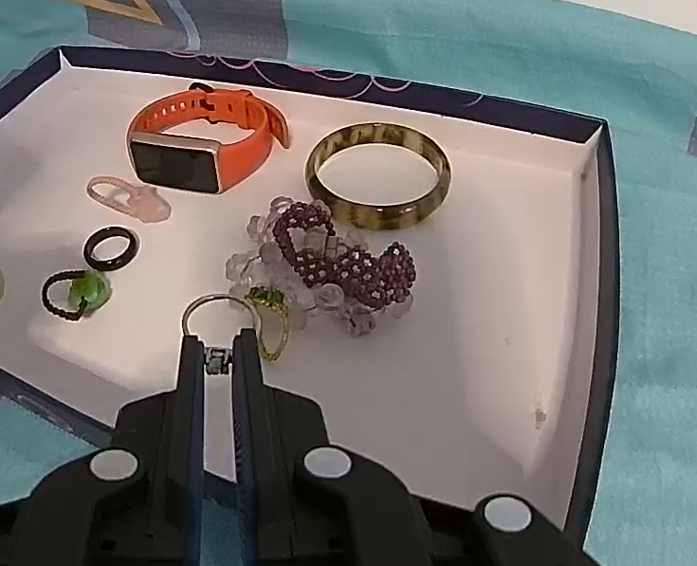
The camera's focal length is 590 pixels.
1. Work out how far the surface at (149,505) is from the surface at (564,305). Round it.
17 cm
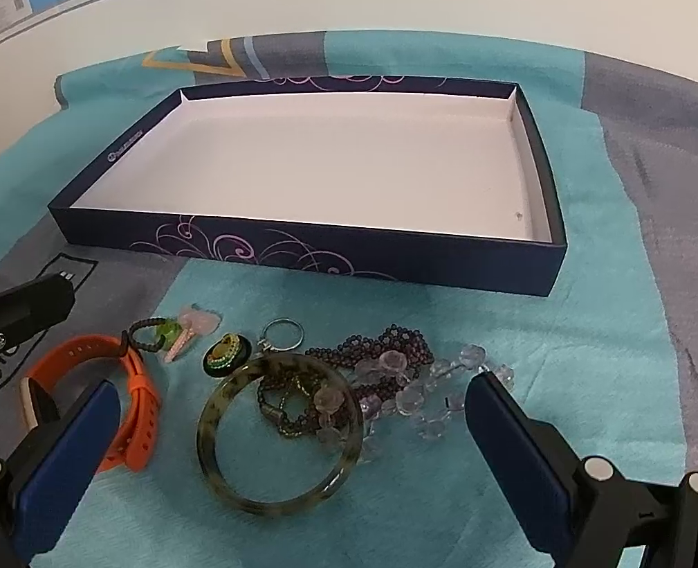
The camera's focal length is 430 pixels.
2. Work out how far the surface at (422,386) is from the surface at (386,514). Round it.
5 cm
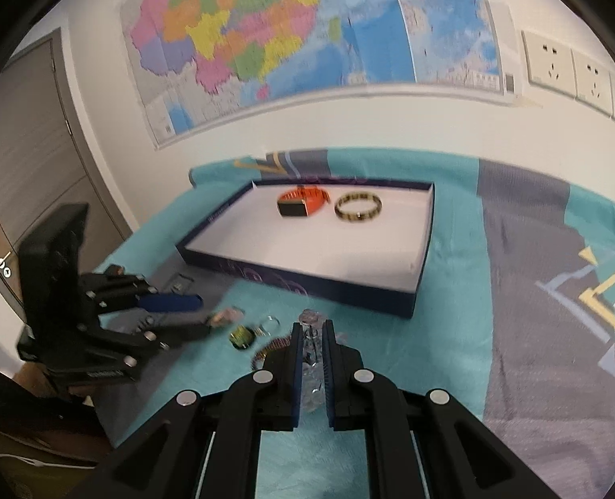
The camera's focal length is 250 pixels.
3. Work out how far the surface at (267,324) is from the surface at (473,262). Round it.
20 cm
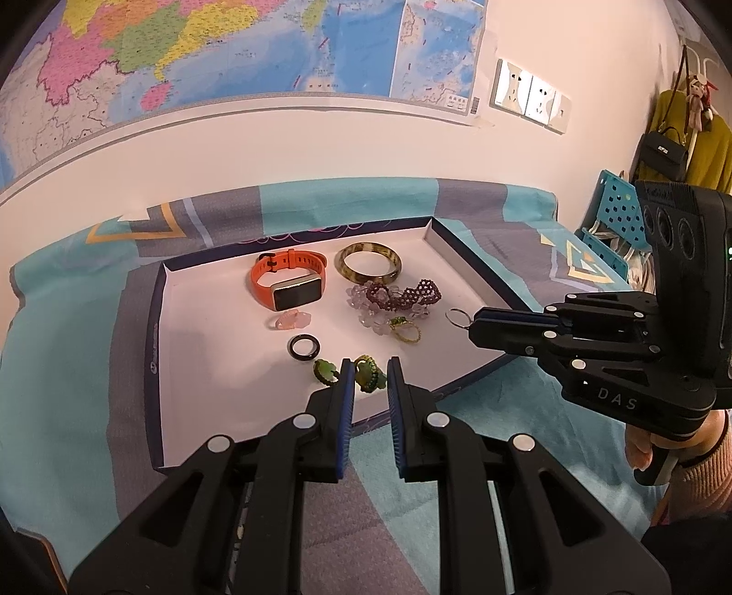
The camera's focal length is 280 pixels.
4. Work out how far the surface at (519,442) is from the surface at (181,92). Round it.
37 cm
